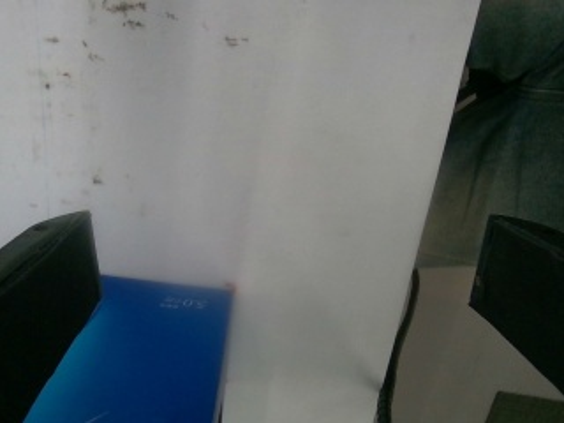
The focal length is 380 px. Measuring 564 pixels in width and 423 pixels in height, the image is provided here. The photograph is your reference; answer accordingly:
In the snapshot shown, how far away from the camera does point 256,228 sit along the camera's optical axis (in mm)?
304

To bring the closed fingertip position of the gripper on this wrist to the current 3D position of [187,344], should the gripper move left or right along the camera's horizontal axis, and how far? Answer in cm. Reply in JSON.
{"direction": "left", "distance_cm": 6.1}

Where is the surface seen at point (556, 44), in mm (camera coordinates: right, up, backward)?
(260, 159, -389)

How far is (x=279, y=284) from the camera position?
320 mm

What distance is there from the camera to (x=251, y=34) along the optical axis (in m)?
0.262

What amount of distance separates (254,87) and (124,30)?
98 mm

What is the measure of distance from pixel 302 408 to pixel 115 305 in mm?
202

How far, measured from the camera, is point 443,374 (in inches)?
45.55

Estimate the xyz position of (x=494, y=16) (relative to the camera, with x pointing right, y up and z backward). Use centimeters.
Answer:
(20.1, 18.6, -38.3)

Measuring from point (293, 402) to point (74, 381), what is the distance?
0.709 feet

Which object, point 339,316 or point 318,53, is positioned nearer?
point 318,53

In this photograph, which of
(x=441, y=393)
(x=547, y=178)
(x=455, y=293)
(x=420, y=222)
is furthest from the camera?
(x=441, y=393)

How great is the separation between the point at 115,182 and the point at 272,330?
0.591 feet

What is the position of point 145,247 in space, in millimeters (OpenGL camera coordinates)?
(-112, -30, -303)

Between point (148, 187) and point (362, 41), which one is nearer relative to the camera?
point (362, 41)

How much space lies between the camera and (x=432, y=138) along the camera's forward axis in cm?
29.1

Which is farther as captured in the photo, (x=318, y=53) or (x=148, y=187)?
(x=148, y=187)

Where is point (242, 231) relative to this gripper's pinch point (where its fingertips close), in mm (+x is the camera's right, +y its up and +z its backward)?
(-31, -9, -190)

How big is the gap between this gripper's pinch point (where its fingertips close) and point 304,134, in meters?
0.183

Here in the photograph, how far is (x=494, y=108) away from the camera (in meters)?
0.467

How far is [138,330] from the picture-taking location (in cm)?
25.0

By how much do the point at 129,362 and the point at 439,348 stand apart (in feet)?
3.583

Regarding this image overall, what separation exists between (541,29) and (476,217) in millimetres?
215

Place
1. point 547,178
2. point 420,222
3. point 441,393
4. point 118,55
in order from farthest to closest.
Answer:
1. point 441,393
2. point 547,178
3. point 420,222
4. point 118,55

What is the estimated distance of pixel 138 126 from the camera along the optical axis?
27.5cm

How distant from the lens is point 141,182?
0.288m

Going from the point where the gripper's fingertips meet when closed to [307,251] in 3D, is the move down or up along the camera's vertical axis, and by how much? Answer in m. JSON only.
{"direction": "down", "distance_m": 0.024}
